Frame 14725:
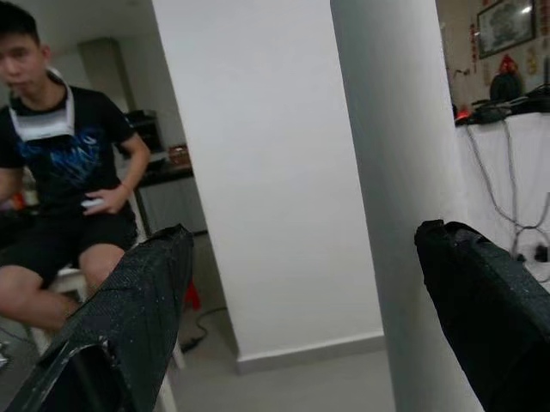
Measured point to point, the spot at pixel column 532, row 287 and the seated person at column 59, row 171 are 117.3 cm apart.
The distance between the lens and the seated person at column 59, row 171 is 101.1 cm.
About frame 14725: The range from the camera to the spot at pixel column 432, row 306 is 10.4 cm.
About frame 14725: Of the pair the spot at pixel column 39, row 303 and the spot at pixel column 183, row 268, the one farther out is the spot at pixel column 39, row 303.
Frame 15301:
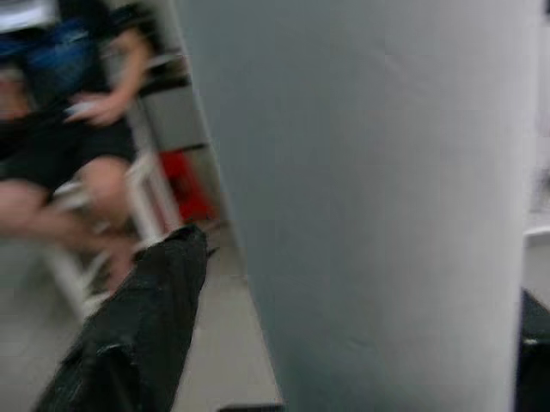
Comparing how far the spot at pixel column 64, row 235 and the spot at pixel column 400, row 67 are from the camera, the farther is the spot at pixel column 64, row 235.
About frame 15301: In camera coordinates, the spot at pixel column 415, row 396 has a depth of 5.7 cm.
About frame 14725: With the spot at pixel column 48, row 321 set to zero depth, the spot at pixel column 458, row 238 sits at -84.7 cm.
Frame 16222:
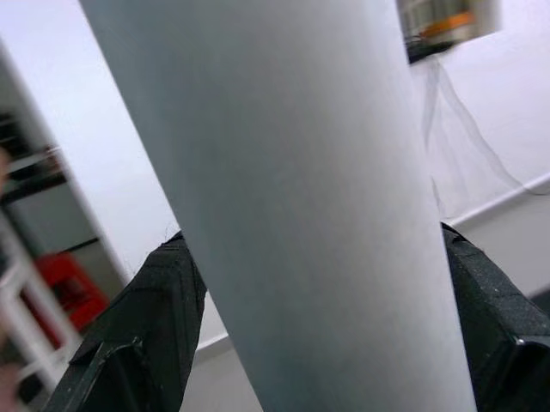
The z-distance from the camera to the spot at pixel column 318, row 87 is 4.3 cm.
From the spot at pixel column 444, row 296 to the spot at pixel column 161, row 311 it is 5.1 cm.
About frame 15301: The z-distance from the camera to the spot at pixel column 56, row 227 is 93.1 cm.
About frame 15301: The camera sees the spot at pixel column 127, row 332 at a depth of 6.1 cm.
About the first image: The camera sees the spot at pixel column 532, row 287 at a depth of 6.6 cm.
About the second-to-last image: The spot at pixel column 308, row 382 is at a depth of 6.1 cm.
